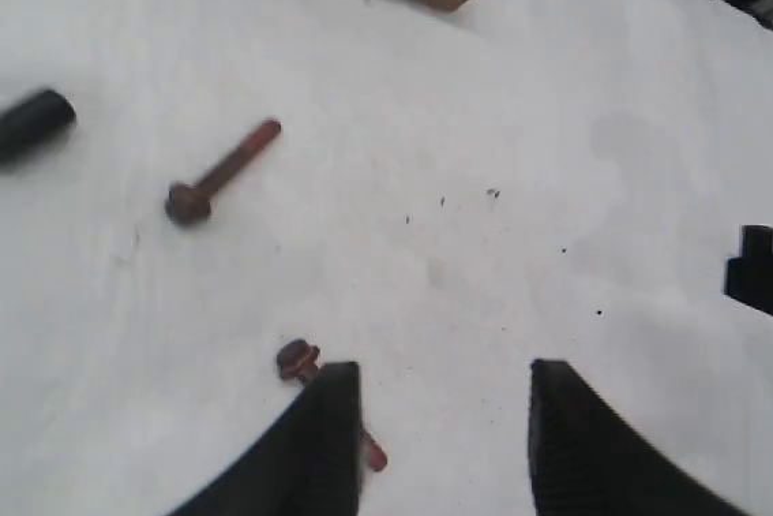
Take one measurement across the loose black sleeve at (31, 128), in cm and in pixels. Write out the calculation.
Physical size ≈ 1.9 cm
Opposite edges: (16, 103), (42, 147)
Size in pixels = √((42 - 16)² + (147 - 103)²) = 51 px
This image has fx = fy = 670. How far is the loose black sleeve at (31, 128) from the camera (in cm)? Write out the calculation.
Distance from the camera = focal length × physical size / size in pixels = 670 × 1.9 / 51 = 25.0 cm
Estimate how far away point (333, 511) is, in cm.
9.3
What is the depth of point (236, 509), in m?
0.073
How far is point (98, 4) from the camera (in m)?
0.289
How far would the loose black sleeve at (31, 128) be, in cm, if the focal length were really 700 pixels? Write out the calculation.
Distance from the camera = focal length × physical size / size in pixels = 700 × 1.9 / 51 = 26.1 cm
